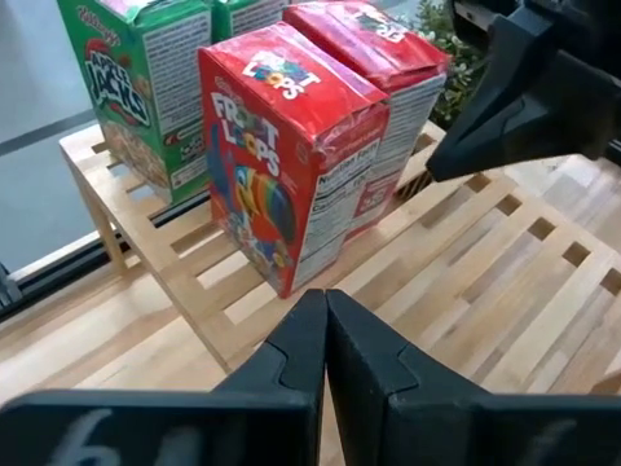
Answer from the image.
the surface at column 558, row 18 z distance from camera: 19.6 centimetres.
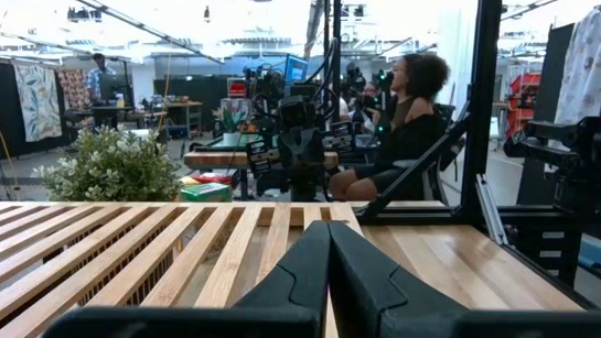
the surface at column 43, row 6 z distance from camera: 492.3 centimetres.
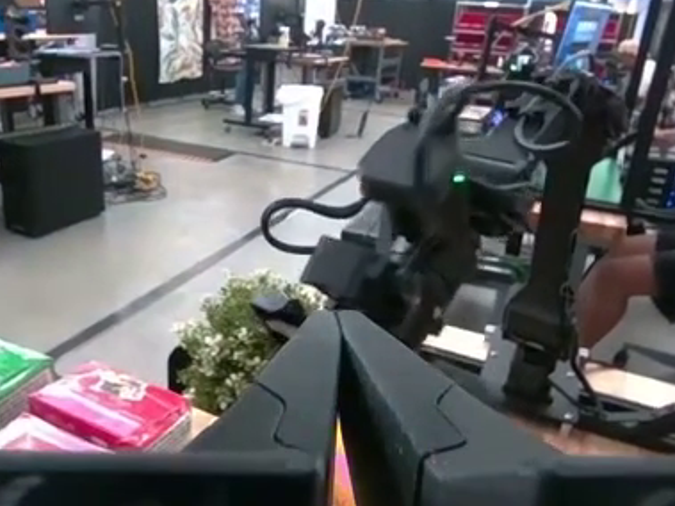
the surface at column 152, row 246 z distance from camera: 333.5 centimetres.
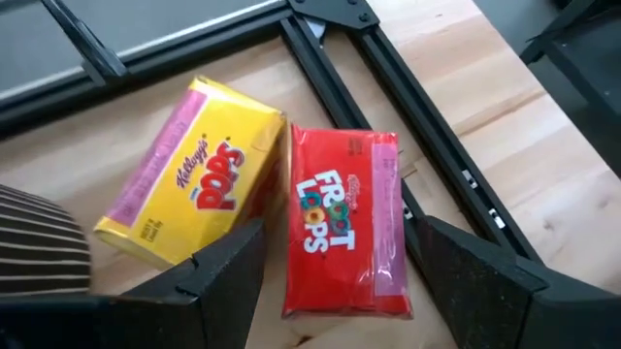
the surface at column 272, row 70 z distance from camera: 27.3 centimetres.
